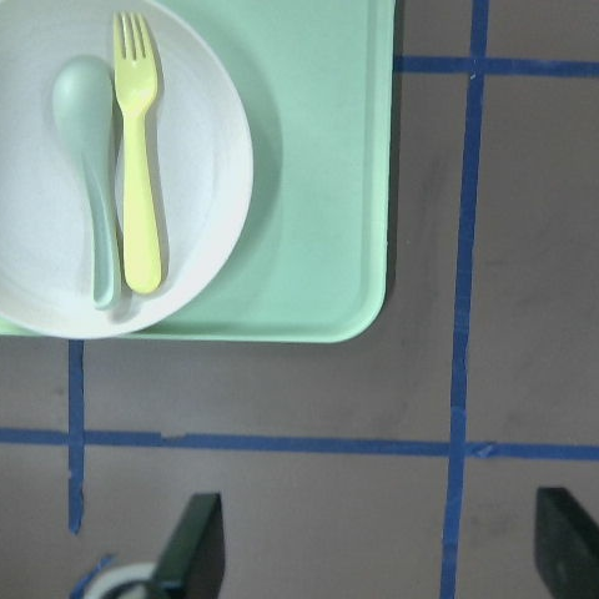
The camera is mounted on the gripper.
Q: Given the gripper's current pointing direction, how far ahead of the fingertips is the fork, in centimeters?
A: About 19.7 centimetres.
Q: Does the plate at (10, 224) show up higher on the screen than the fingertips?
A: Yes.
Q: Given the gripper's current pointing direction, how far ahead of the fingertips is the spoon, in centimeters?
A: About 18.9 centimetres.
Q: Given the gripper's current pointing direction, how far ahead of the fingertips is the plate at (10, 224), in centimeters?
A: About 20.1 centimetres.
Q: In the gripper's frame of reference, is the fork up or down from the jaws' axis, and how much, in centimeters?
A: Up: 17.3 centimetres.
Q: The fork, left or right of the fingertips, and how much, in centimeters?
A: Left: 13.0 centimetres.
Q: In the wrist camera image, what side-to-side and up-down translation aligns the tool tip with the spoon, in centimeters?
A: Left: 15.8 centimetres, up: 16.2 centimetres.
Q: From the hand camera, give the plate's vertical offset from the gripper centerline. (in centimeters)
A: Up: 8.5 centimetres.
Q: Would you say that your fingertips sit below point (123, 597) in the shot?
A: No.
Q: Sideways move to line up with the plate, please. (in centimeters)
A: Left: 21.1 centimetres.
